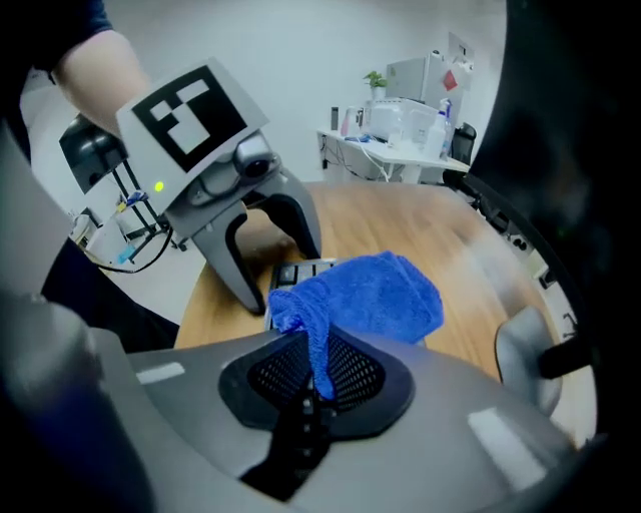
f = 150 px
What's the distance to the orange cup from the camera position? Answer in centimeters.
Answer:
No orange cup in view, so I can't say.
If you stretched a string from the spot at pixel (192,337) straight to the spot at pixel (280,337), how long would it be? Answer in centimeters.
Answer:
Estimated: 13.5 centimetres.
